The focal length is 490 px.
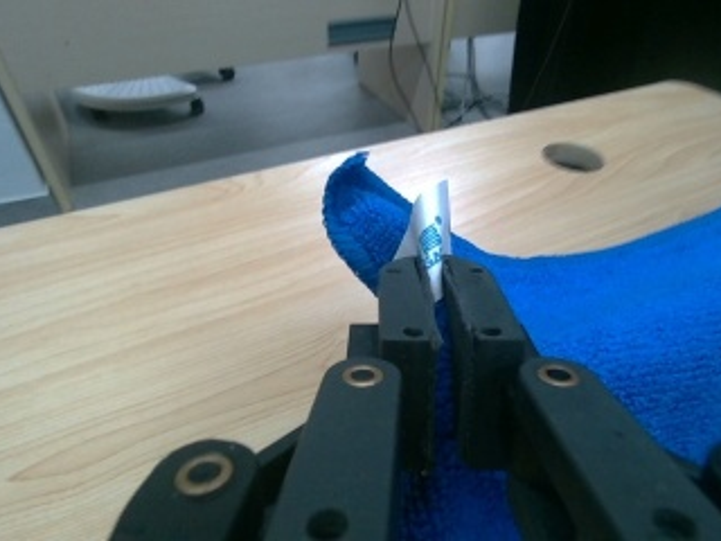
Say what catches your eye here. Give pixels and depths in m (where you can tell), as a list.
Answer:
- blue towel (690, 327)
- white tag (431, 226): 0.133 m

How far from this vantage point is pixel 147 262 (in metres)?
0.285

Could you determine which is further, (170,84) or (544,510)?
(170,84)

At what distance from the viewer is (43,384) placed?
8.73 inches

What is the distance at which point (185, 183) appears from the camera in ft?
4.721

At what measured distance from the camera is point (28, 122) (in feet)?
3.868

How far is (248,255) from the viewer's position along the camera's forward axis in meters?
0.290

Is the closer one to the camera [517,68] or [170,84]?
[517,68]

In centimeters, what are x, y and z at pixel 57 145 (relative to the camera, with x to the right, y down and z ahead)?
(-86.1, -35.6, 141.7)

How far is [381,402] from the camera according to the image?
0.215 ft

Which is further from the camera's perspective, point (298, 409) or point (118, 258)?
point (118, 258)

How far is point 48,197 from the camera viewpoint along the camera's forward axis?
1283 millimetres

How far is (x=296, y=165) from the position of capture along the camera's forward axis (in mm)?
372

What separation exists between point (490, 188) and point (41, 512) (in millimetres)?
308

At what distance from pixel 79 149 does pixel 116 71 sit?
1.568 feet

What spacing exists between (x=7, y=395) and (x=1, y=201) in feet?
4.193

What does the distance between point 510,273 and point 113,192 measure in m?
1.460

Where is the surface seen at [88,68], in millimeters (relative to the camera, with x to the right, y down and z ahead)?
(-650, -484, 1191)
